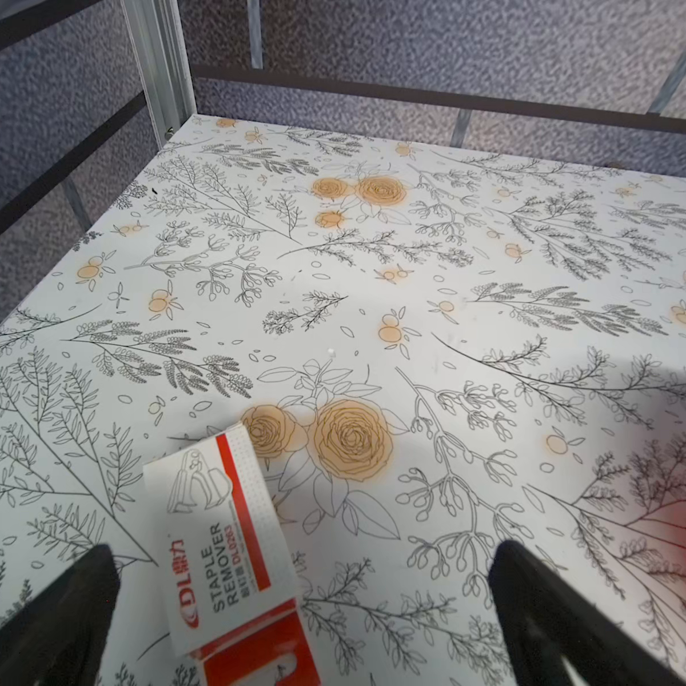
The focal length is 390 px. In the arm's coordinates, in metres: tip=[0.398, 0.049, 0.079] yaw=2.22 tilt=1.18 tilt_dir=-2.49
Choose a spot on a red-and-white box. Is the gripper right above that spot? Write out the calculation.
Red-and-white box: pixel (227, 570)
Where the gripper would land: (299, 588)
Gap right in the picture ≈ -0.024 m
Gap up in the picture ≈ 0.005 m
Picture right, in the arm's axes = (cos(yaw), sin(yaw)) = (cos(2.22), sin(2.22)) = (-0.605, 0.797)
Picture up, in the arm's axes = (-sin(yaw), cos(yaw)) = (-0.797, -0.605)
Move = gap right × picture right + gap up × picture up = -0.024 × (-0.605, 0.797) + 0.005 × (-0.797, -0.605) = (0.011, -0.022) m
New position = tip + move = (0.398, 0.049) + (0.011, -0.022) = (0.409, 0.027) m
Length of the move = √(0.011² + (-0.022)²) = 0.025 m
Lined up (within 0.02 m)? 0.025 ≥ 0.02, so no
